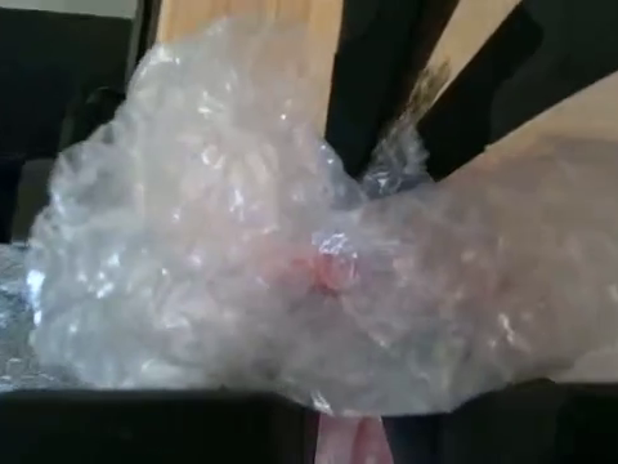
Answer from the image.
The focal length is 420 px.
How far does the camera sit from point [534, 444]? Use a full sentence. Measured from the camera, point [534, 444] is 0.041 m away.
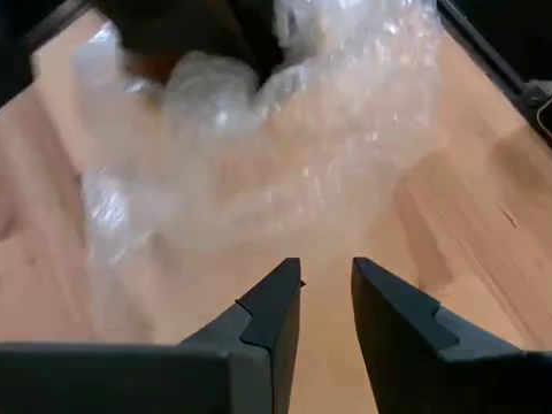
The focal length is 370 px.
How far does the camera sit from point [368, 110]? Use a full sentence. Measured from the camera, point [368, 110] is 0.249 m away.
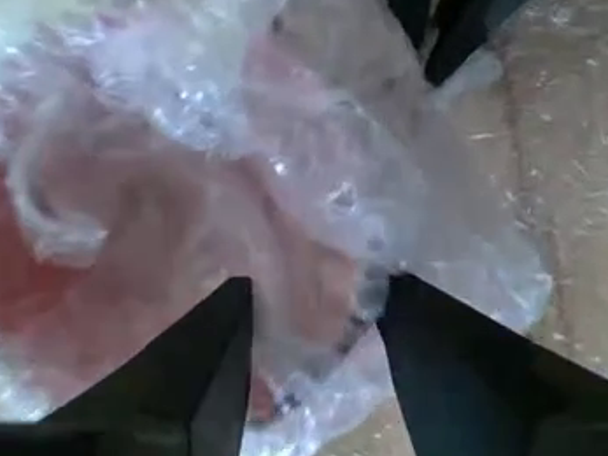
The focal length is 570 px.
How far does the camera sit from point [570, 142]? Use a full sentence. Measured from the camera, point [570, 142] is 0.186 m away.
